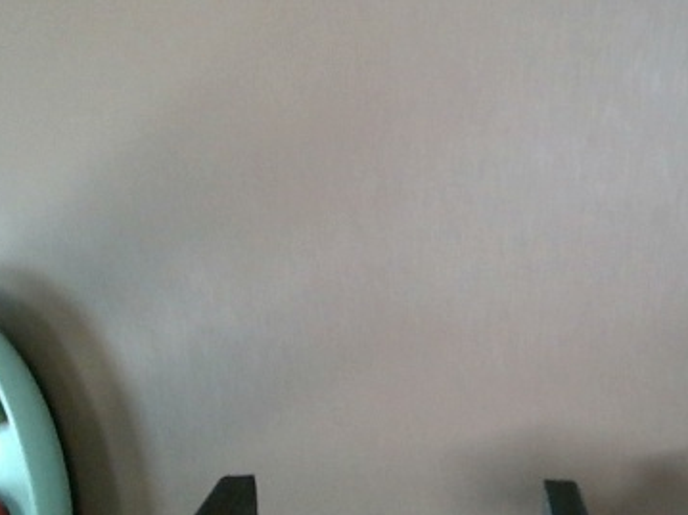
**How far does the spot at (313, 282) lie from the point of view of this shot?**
Around 0.253 meters.

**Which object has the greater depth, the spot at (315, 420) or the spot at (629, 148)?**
The spot at (315, 420).

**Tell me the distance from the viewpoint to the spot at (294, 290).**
Around 0.260 meters.

